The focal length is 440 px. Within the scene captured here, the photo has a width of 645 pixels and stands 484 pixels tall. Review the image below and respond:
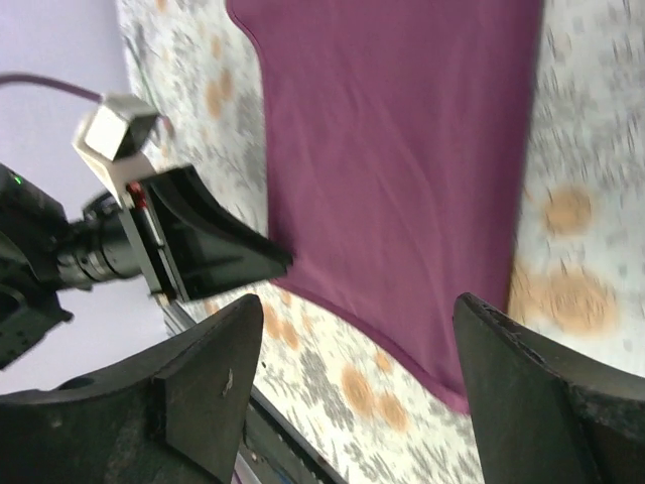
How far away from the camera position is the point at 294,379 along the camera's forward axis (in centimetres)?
43.8

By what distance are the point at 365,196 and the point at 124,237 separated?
0.19m

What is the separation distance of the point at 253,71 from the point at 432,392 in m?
0.29

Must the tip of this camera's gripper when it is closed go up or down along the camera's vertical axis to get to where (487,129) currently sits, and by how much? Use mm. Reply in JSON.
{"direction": "up", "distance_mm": 72}

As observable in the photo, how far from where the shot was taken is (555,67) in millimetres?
165

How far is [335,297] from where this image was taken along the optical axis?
1.098ft

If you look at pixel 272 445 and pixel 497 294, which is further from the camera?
pixel 272 445

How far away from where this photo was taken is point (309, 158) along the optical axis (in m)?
0.33

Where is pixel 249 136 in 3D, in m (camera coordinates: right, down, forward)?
(-0.066, -0.097, 0.411)

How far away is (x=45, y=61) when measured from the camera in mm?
738

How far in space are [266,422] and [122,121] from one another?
1.253 feet

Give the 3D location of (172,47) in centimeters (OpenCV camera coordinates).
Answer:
(-17.7, -23.2, 53.7)

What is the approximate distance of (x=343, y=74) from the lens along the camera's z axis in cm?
27.5

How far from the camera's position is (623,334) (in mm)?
163

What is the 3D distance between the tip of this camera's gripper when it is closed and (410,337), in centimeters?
13.6

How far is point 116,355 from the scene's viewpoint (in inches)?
35.49

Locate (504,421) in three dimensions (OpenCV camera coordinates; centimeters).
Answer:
(4.0, 4.0, 9.2)

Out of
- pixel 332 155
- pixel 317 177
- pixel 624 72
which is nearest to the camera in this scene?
pixel 624 72

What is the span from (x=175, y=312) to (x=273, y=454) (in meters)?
0.38

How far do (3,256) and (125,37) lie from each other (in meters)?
0.52

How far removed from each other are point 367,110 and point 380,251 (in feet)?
0.29

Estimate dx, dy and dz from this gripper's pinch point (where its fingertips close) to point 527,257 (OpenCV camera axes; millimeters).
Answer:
(82, -13, 44)

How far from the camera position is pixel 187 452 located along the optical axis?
87mm

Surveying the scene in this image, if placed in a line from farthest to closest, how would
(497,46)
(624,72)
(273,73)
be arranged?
(273,73) > (497,46) > (624,72)

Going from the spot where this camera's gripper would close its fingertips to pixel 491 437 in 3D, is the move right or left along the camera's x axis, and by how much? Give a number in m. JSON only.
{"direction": "right", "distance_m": 0.029}

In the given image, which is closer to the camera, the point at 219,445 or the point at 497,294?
the point at 219,445

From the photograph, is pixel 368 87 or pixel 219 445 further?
pixel 368 87
